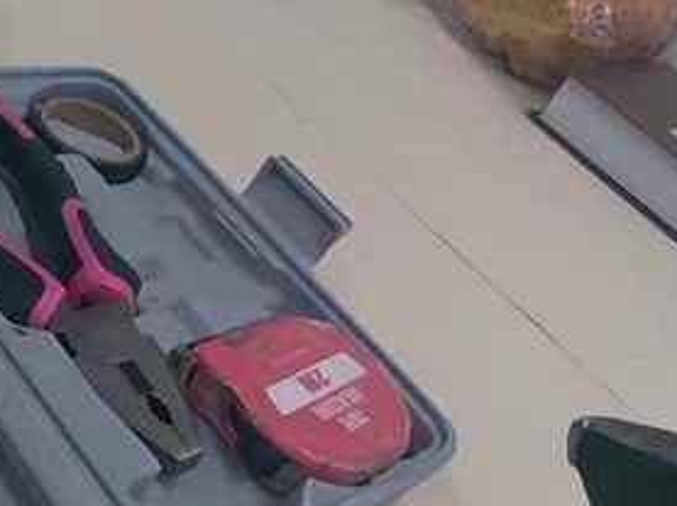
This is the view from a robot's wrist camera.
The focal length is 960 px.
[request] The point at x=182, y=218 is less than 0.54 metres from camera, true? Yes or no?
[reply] yes
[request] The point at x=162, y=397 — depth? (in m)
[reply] 0.252 metres
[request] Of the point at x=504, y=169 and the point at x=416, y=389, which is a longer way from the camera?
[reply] the point at x=504, y=169
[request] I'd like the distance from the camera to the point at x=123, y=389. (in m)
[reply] 0.248 metres
